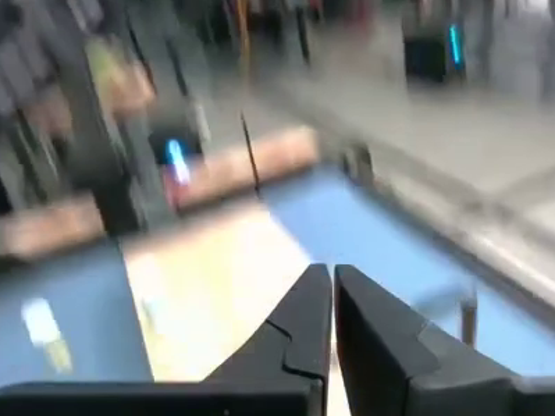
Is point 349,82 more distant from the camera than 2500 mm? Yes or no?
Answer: yes
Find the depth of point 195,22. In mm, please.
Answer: 4008 mm
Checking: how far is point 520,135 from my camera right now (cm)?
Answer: 258.9 cm
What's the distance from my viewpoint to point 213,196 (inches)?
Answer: 29.0 in
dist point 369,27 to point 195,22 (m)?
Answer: 1.725 m
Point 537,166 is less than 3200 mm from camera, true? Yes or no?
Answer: yes
